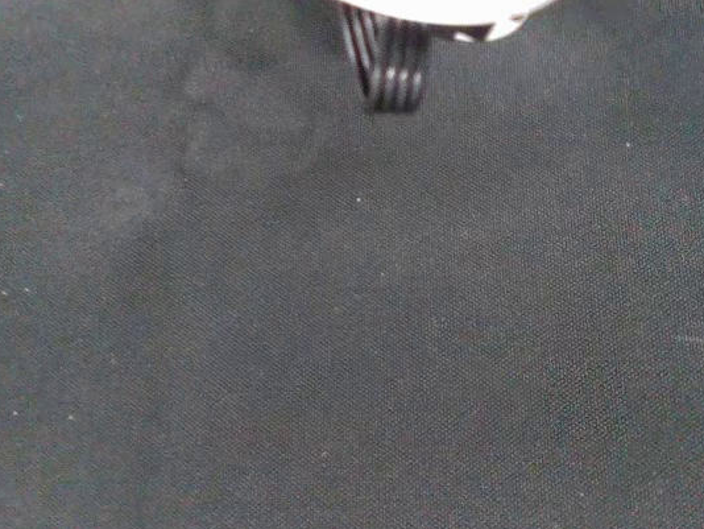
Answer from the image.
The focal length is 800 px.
Taking depth into account, what's the distance between the spot at <266, 269> and the spot at <33, 420>? Answer: 6.4 centimetres
Determine whether the spot at <191, 476> is located at a distance greater than 30 centimetres from the camera. (Y/N) Answer: N
The spot at <266, 269> is how far from the camera? Answer: 19.4 centimetres
how far away is the spot at <444, 323> from the camera in this shot Answer: 18.3 centimetres
In this picture, how far from the camera is the spot at <342, 127>? Answer: 20.2 centimetres
Estimate how far from the lens the spot at <299, 209> is. Answer: 19.7 centimetres
Tell me how far into the scene the spot at <33, 420> sits, measured from the camera. Answer: 19.3 centimetres
In this picture, how far from the camera is the spot at <622, 69>? Answer: 19.3 centimetres
